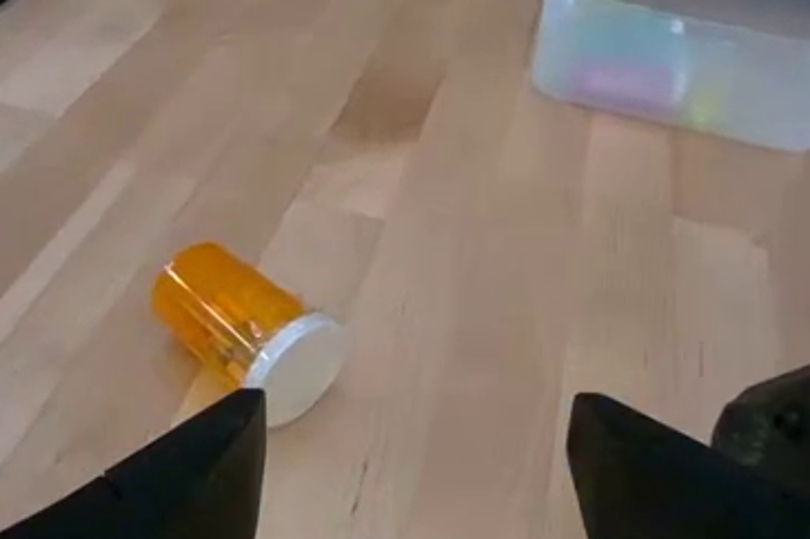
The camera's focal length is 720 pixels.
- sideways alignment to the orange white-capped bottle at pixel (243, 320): left: 0.052 meters
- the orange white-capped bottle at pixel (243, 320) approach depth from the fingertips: 0.150 meters
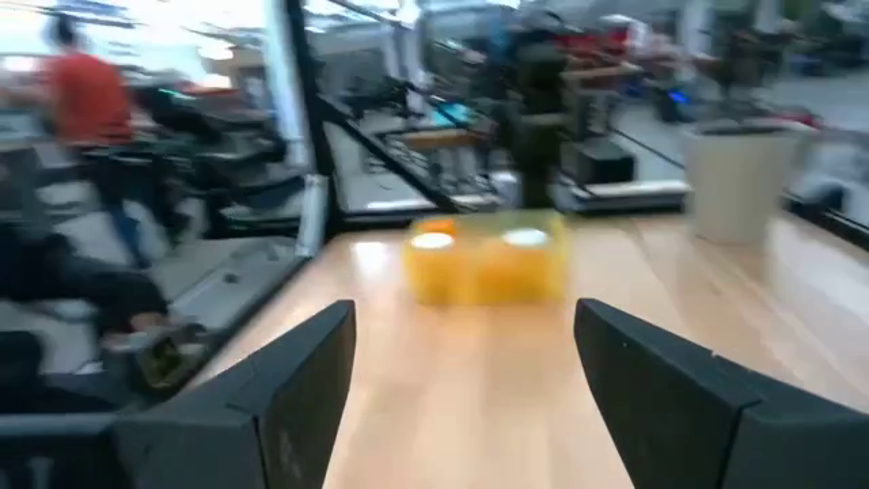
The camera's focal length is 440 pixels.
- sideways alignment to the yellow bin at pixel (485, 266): right: 0.046 meters
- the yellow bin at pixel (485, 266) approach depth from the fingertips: 0.348 meters
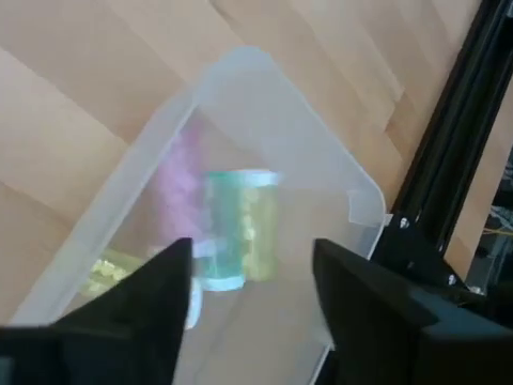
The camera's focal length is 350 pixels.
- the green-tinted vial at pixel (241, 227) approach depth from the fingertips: 0.094 meters
